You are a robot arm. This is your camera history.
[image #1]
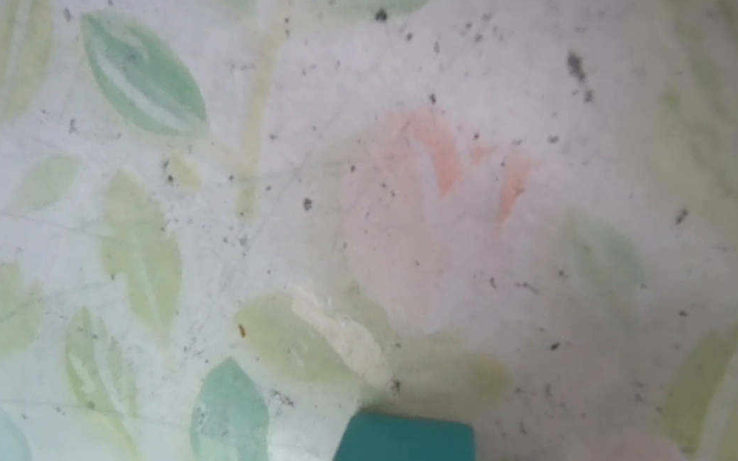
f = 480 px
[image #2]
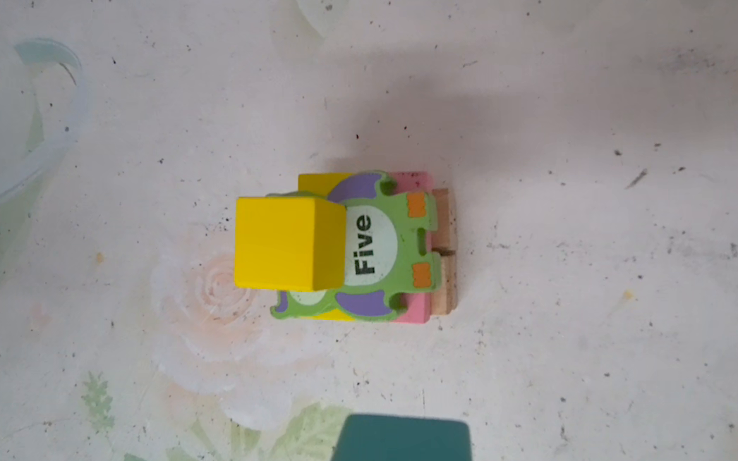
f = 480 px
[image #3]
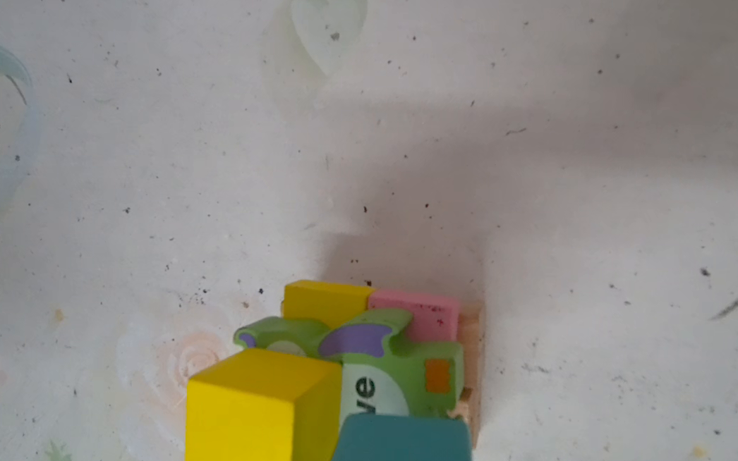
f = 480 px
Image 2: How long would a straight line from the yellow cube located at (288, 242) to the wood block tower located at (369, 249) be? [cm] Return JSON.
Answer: {"estimate_cm": 3.6}
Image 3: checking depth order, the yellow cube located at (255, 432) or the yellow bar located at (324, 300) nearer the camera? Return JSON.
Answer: {"estimate": "yellow cube"}
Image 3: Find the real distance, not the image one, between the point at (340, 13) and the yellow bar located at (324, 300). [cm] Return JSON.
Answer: {"estimate_cm": 11.2}
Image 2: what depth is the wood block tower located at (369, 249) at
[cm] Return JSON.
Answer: {"estimate_cm": 18.4}
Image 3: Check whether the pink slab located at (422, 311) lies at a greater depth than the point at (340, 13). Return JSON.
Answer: {"estimate": false}
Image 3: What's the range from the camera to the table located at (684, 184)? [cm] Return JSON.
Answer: {"estimate_cm": 16.0}
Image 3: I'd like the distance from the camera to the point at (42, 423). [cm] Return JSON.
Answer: {"estimate_cm": 26.3}
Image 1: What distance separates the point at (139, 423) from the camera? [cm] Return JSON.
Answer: {"estimate_cm": 13.1}
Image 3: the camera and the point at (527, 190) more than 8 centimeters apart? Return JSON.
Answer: {"estimate": true}
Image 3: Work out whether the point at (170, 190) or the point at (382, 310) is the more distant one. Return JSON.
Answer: {"estimate": "point at (170, 190)"}
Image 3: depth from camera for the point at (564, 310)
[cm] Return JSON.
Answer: {"estimate_cm": 17.4}
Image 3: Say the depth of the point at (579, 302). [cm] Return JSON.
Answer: {"estimate_cm": 17.3}
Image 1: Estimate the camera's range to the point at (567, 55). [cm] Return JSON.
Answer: {"estimate_cm": 9.2}
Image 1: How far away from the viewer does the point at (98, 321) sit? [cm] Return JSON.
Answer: {"estimate_cm": 13.0}
